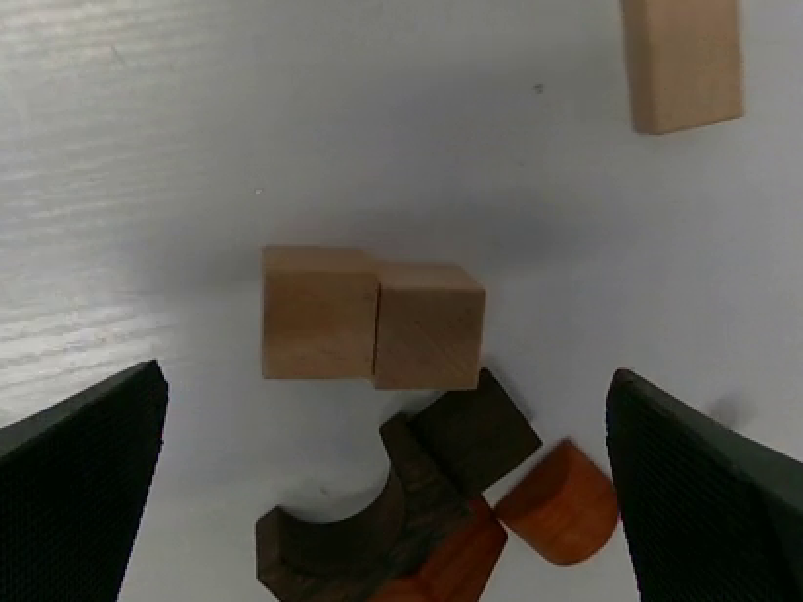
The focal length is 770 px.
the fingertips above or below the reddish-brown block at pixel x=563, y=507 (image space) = Above
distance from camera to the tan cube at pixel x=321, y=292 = 8 in
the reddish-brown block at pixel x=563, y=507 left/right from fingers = Right: 2 in
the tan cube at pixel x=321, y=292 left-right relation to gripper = Left
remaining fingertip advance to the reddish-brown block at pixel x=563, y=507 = 1 in
